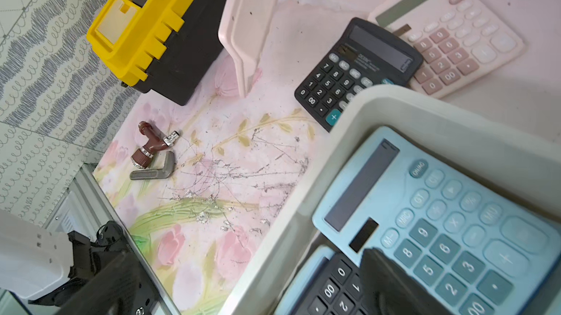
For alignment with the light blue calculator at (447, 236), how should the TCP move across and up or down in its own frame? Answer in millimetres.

To center the light blue calculator at (447, 236) on the tool axis, the gripper moves 166 millimetres to the right and 80 millimetres down.

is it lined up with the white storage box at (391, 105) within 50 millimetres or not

no

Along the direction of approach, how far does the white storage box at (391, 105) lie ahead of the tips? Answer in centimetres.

The white storage box at (391, 105) is 13.7 centimetres ahead.

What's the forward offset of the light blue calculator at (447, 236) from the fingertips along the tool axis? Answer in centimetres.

8.1 centimetres forward.

